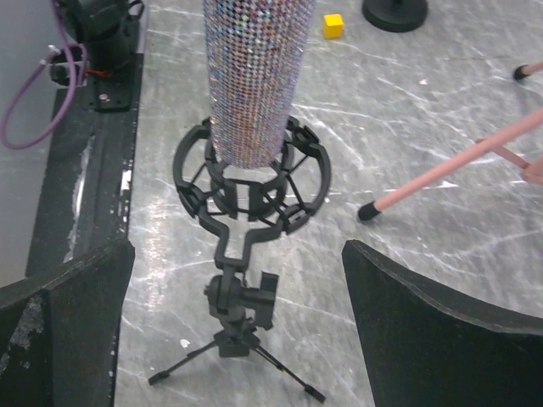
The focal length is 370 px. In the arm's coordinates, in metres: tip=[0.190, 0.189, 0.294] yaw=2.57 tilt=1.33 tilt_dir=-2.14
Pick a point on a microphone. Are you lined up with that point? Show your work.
Microphone: at (253, 76)
Spot straight below the gripper: (239, 275)
Error right in the picture ~ 0.008 m
Error up in the picture ~ 0.054 m
Picture right, in the arm's axes = (cos(yaw), sin(yaw)) = (cos(2.57), sin(2.57)) = (-0.841, 0.541)
Picture up, in the arm's axes = (-sin(yaw), cos(yaw)) = (-0.541, -0.841)
Move = error right * picture right + error up * picture up = 0.008 * (-0.841, 0.541) + 0.054 * (-0.541, -0.841) = (-0.036, -0.041) m
Target = tip + move = (0.190, 0.189) + (-0.036, -0.041) = (0.154, 0.148) m
Length of the move = sqrt((-0.036)**2 + (-0.041)**2) = 0.055 m
Lined up (within 0.02 m)? 0.055 >= 0.02, so no
